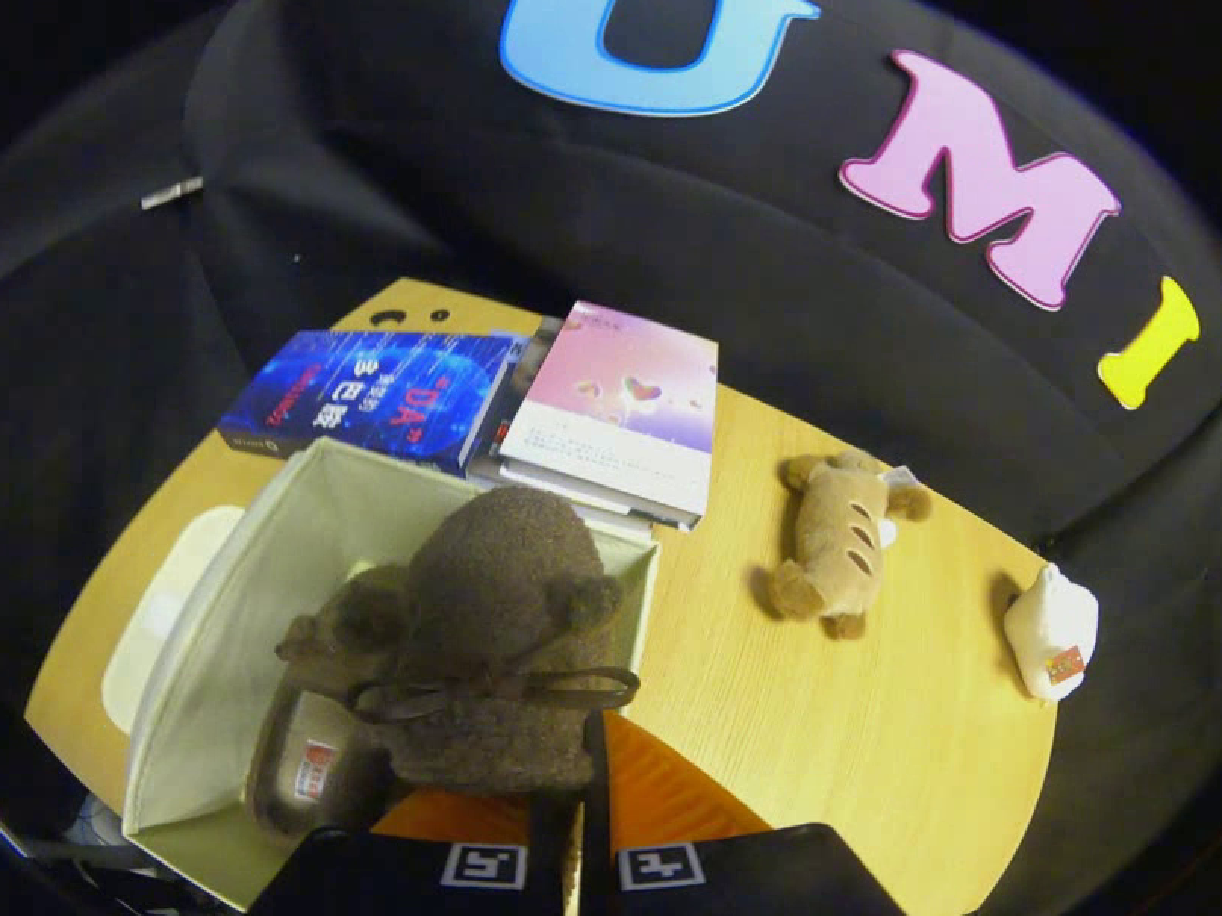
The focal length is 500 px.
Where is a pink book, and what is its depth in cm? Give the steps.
Location: (620, 403)
Opposite edges: (529, 386), (712, 438)
Size in the image = sqrt((712 - 529)^2 + (438 - 386)^2) = 190 px
Physical size ≈ 15.7 cm
Depth = focal length * physical size / size in the image = 500 * 15.7 / 190 = 41.3 cm
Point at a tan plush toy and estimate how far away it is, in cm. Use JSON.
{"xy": [838, 541], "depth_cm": 40.4}
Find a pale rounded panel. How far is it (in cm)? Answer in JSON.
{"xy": [165, 600], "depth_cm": 34.5}
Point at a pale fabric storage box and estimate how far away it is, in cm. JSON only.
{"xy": [203, 660], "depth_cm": 18.8}
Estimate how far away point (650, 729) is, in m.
0.346
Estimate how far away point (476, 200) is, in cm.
52.9
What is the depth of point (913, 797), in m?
0.313
